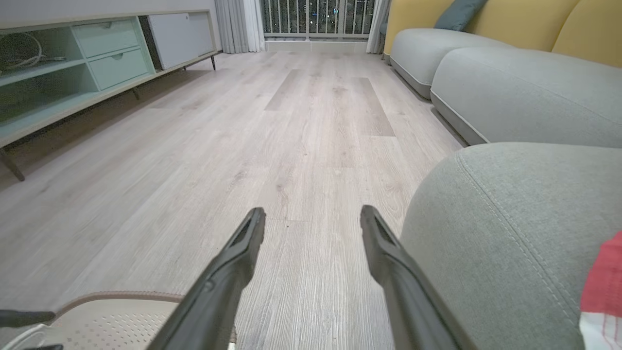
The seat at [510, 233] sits 24 centimeters from the camera.
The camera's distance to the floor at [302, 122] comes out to 137 centimeters.
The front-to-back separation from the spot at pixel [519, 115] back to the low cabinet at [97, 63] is 44 centimeters.
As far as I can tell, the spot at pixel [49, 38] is 106 centimeters from the camera.
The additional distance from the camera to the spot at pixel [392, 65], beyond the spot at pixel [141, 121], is 107 centimeters.
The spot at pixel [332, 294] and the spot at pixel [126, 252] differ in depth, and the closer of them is the spot at pixel [332, 294].
